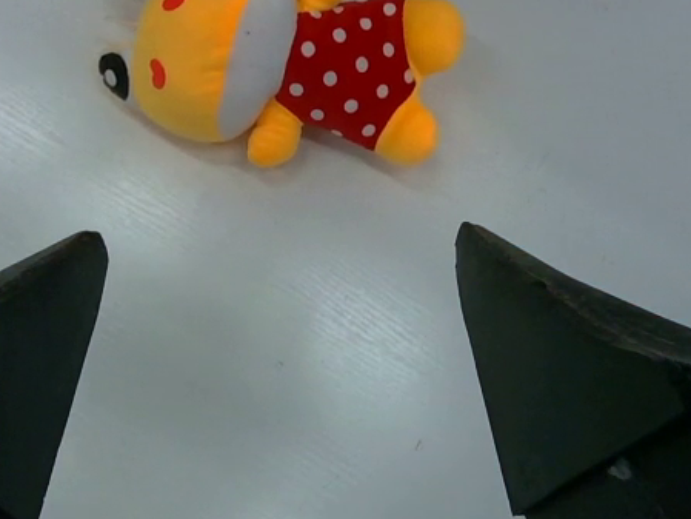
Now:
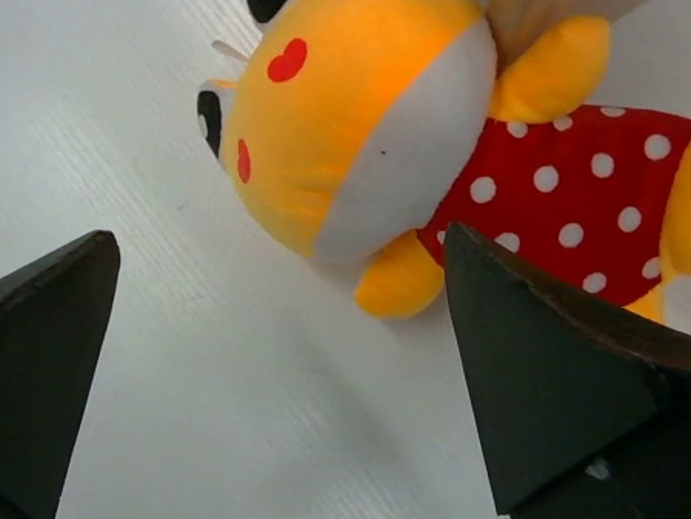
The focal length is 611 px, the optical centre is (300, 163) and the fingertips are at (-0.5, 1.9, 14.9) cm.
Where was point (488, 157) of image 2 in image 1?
[305, 31]
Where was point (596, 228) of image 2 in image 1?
[373, 57]
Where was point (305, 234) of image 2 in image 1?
[210, 105]
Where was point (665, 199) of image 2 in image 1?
[402, 34]
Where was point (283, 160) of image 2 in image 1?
[188, 57]
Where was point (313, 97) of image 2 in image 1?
[197, 12]
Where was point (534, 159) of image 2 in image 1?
[330, 26]
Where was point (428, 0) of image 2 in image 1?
out of view
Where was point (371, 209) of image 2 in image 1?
[249, 73]
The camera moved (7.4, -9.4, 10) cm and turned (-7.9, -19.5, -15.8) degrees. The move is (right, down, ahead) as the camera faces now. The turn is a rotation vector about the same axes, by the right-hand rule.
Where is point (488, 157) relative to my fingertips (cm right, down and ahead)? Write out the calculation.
Same point in image 1: (305, 31)
Lens distortion: small
Without the rotation = (305, 31) rotated by (7.9, 19.5, 15.8) degrees = (579, -36)
Disparity in y = -36 − 157 = -193 px
Pixels from centre = -36 − 163 = -199 px
Depth = (focal length × move down − pixels from centre × move ahead) ÷ disparity = (611 × (-9.4) − (-199) × 10) ÷ (-193) = (-5743.4 − (-1990)) ÷ (-193) = -3753.4 ÷ (-193) = 19.4 cm
Right of the camera = (x − centre x) × depth ÷ focal length = (488 − 300) × 19.4 ÷ 611 = 6.0 cm
Down from the camera = (y − centre y) × depth ÷ focal length = (157 − 163) × 19.4 ÷ 611 = -0.2 cm
Offset = (right, down, depth) − fingertips = (6.0, -0.2, 19.4) − (-0.5, 1.9, 14.9) = (6.5, -2.1, 4.5) cm
Between the fingers? no
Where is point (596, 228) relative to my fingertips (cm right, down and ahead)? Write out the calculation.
Same point in image 1: (373, 57)
Lens distortion: small
Without the rotation = (373, 57) rotated by (7.9, 19.5, 15.8) degrees = (651, 9)
Disparity in y = 9 − 228 = -219 px
Pixels from centre = 9 − 163 = -154 px
Depth = (focal length × move down − pixels from centre × move ahead) ÷ disparity = (611 × (-9.4) − (-154) × 10) ÷ (-219) = (-5743.4 − (-1540)) ÷ (-219) = -4203.4 ÷ (-219) = 19.2 cm
Right of the camera = (x − centre x) × depth ÷ focal length = (596 − 300) × 19.2 ÷ 611 = 9.3 cm
Down from the camera = (y − centre y) × depth ÷ focal length = (228 − 163) × 19.2 ÷ 611 = 2.0 cm
Offset = (right, down, depth) − fingertips = (9.3, 2.0, 19.2) − (-0.5, 1.9, 14.9) = (9.8, 0.1, 4.3) cm
Between the fingers? no
